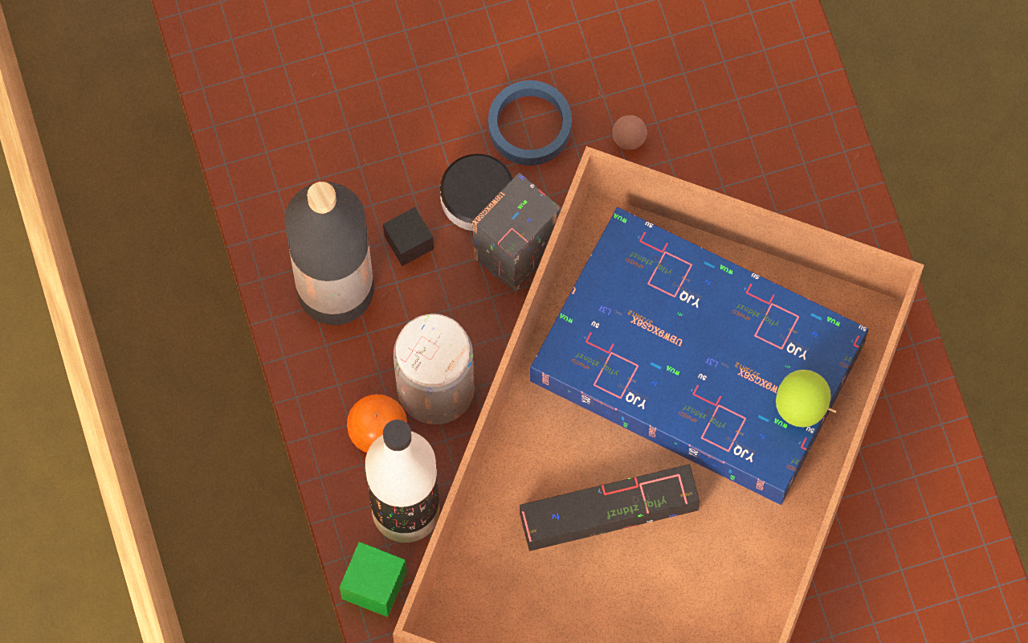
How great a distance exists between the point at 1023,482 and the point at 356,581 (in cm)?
131.2

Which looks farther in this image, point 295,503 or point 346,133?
point 295,503

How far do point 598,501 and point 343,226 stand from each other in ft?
1.41

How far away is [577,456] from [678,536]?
0.478 ft

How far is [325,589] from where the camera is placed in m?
5.27

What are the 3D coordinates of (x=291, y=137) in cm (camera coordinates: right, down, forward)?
(-25.7, -21.3, 455.0)

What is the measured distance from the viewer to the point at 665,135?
454.8cm

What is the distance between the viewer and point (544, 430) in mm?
4434

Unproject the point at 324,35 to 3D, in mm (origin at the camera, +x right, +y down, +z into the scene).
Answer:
(-222, -333, 4589)

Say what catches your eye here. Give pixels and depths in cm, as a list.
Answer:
- bottle [402, 484]: 420.4 cm

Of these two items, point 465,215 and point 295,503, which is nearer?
point 465,215

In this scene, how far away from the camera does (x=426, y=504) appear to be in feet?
14.06

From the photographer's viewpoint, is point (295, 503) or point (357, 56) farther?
point (295, 503)

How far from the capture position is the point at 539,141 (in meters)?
4.55

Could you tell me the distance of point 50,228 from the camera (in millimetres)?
4400

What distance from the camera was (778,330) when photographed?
4.41 m

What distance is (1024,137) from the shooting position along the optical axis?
5.47 m

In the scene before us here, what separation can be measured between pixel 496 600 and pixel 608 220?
0.47 metres
